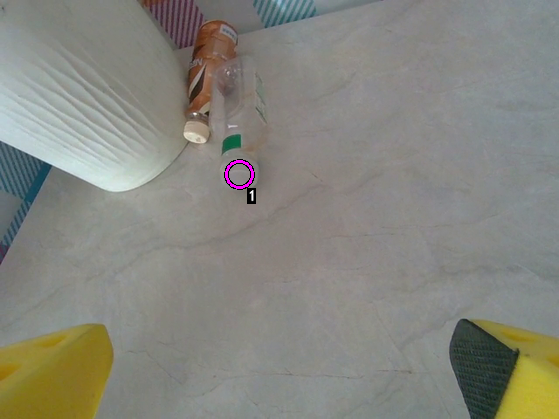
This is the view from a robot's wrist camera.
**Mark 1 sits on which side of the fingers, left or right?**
The answer is left.

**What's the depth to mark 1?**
It's roughly 35.6 cm from the lens.

